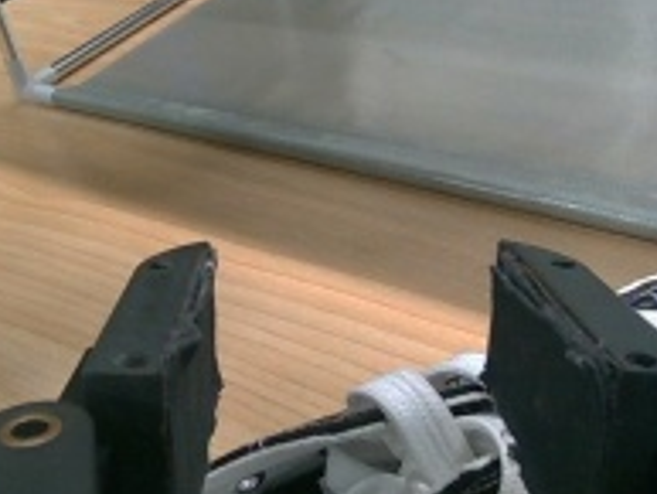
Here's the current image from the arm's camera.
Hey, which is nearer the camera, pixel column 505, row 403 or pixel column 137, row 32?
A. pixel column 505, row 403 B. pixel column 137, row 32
A

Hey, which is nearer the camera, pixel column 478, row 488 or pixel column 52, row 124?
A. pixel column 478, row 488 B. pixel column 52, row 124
A

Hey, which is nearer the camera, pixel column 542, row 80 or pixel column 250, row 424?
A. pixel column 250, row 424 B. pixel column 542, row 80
A

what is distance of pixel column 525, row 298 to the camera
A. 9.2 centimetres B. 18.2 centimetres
A

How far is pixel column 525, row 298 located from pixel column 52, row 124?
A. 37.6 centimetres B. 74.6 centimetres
A

